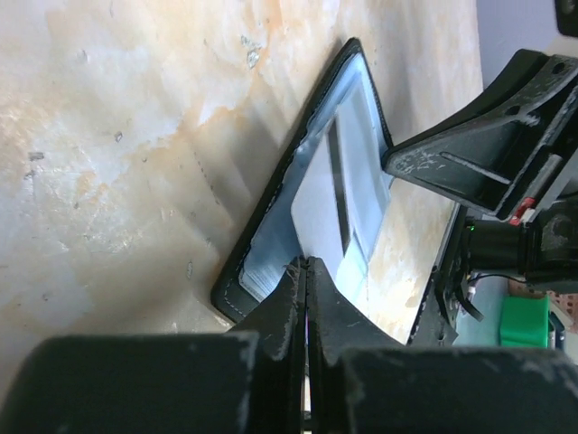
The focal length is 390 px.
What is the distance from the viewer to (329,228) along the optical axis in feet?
0.617

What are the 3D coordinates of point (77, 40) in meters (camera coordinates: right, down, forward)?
(-0.055, -0.046, 0.102)

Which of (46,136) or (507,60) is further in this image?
(507,60)

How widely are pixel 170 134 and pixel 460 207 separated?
15.70 inches

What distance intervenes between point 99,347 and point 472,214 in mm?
478

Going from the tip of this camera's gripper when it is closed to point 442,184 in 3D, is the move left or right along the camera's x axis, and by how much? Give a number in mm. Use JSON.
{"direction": "right", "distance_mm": 92}

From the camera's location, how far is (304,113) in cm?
18.4

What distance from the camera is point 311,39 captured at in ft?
0.616

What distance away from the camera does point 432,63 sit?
0.346 m

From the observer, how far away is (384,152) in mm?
246

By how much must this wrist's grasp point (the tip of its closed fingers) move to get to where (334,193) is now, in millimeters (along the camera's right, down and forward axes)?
(15, -31, 39)

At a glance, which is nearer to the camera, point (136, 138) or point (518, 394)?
point (518, 394)

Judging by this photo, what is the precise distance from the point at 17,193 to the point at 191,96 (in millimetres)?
61

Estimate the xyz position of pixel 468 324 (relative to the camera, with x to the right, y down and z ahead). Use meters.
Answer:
(0.243, 0.145, 0.515)

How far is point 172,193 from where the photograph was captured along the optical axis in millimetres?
128

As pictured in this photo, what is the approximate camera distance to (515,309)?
76.5cm

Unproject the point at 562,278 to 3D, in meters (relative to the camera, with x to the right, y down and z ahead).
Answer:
(0.258, 0.058, 0.354)

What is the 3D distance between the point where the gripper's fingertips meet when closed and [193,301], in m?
0.043

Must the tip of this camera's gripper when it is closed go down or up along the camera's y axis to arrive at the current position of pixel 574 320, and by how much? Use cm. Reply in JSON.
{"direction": "down", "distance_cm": 19.8}

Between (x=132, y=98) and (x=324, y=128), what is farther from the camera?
(x=324, y=128)

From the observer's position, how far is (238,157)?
15.2 cm

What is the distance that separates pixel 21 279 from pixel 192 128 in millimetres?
67

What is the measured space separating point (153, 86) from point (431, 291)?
0.329 m

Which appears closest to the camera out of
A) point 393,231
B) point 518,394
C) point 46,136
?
point 518,394

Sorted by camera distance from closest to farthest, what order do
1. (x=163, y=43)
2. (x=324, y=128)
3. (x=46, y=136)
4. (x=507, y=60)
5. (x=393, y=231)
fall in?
(x=46, y=136), (x=163, y=43), (x=324, y=128), (x=393, y=231), (x=507, y=60)

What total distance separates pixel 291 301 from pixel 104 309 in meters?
0.054

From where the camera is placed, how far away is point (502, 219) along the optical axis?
0.794 ft
